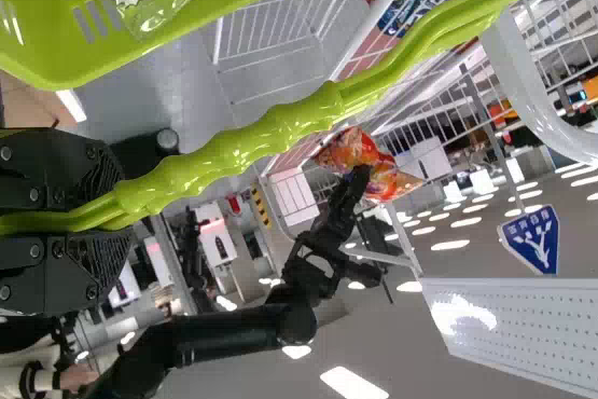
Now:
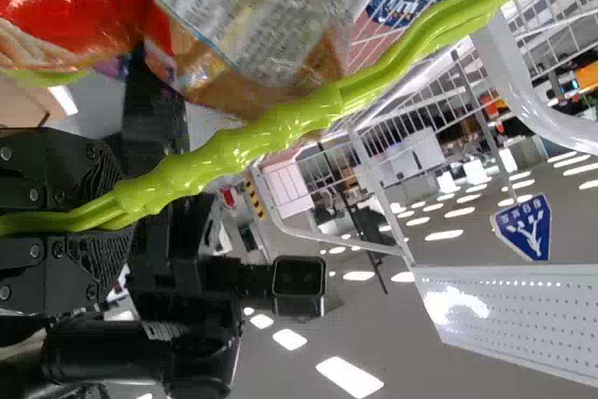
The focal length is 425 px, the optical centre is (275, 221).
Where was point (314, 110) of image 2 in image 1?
moved
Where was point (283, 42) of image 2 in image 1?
moved
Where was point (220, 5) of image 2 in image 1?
moved
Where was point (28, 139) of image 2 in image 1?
on the gripper
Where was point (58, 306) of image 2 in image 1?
on the gripper
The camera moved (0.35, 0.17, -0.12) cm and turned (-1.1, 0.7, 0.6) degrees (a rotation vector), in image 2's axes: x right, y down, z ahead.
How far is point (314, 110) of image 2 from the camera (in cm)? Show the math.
Same point in image 1: it moved, so can't triangulate
Depth ≈ 14.7 cm
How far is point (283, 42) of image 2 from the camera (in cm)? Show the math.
Same point in image 1: it moved, so can't triangulate
Depth ≈ 18.4 cm
